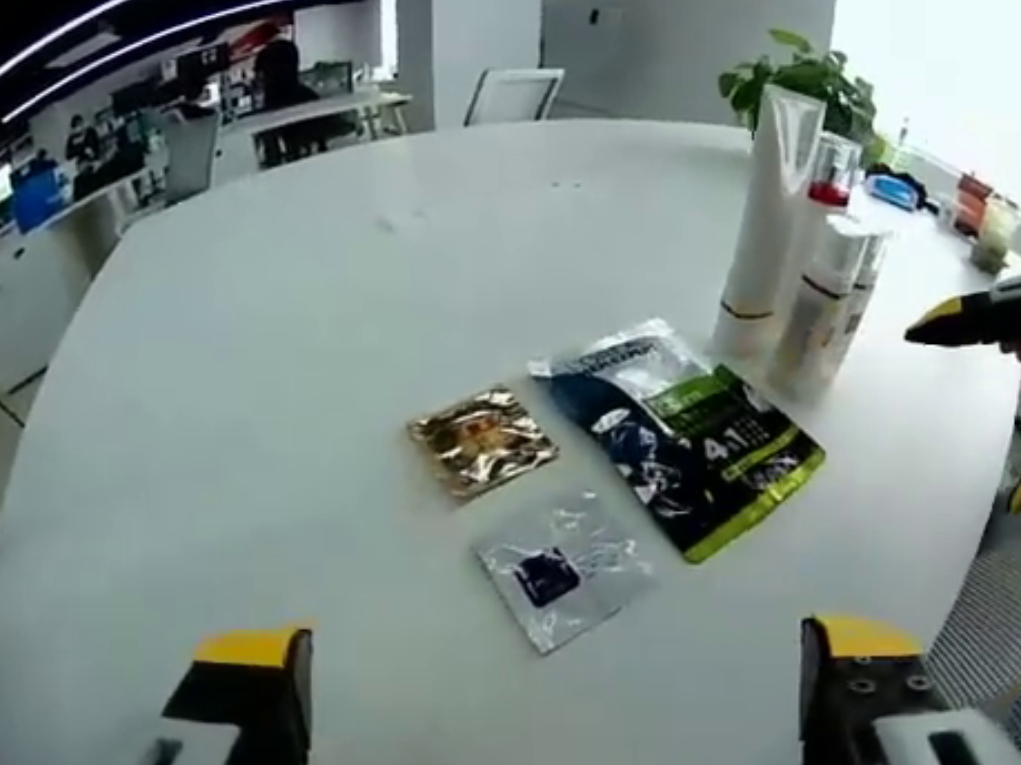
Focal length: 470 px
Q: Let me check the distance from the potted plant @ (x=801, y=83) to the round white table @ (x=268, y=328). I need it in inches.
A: ~39.9 in.
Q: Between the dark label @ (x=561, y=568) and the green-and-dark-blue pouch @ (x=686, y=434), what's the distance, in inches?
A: ~4.2 in.
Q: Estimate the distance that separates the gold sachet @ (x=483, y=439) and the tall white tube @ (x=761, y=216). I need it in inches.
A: ~8.4 in.
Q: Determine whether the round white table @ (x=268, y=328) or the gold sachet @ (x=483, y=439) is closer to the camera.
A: The gold sachet.
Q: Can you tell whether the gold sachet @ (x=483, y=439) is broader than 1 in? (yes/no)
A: Yes.
